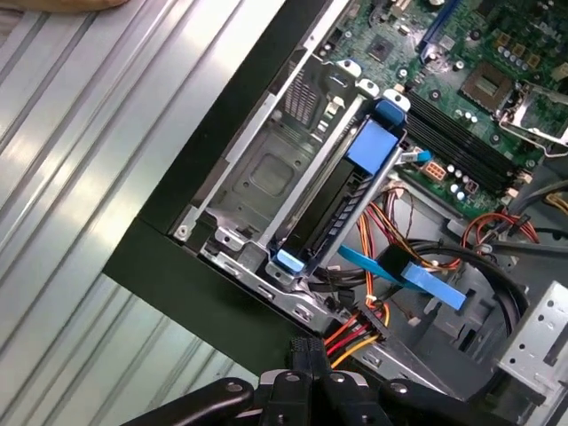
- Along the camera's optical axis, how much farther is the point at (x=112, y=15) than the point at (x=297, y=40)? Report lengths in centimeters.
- 16.9cm, approximately.
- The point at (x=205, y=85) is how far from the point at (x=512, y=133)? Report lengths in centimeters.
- Estimated: 31.7cm.
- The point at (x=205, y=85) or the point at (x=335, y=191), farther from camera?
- The point at (x=205, y=85), I'd say.
